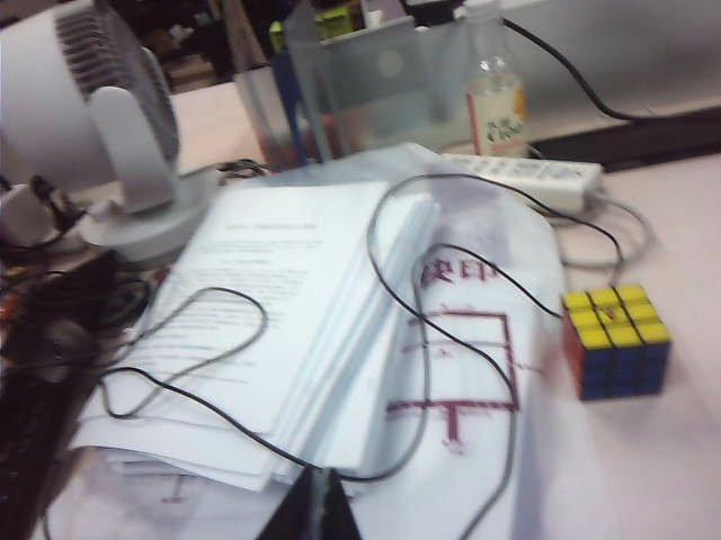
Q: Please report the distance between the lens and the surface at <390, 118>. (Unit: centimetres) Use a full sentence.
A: The distance between the camera and the surface at <390, 118> comes out to 72.8 centimetres.
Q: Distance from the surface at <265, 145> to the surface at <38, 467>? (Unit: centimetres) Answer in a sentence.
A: Taking depth into account, the surface at <38, 467> and the surface at <265, 145> are 43.8 centimetres apart.
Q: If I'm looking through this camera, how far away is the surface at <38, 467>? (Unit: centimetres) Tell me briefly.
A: The depth of the surface at <38, 467> is 40.3 centimetres.
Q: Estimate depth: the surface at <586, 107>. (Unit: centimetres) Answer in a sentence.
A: In this image, the depth of the surface at <586, 107> is roughly 71.1 centimetres.
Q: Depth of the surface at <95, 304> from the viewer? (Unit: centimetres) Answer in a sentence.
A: The distance between the lens and the surface at <95, 304> is 54.5 centimetres.
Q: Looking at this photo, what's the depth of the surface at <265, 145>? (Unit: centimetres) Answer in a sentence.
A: The distance from the camera to the surface at <265, 145> is 67.5 centimetres.
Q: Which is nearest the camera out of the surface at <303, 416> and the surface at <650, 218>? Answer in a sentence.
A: The nearer to the camera, of the surface at <303, 416> and the surface at <650, 218>, is the surface at <303, 416>.
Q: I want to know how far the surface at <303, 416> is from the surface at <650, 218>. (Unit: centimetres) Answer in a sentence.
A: The distance separating the surface at <303, 416> and the surface at <650, 218> is roughly 40.9 centimetres.
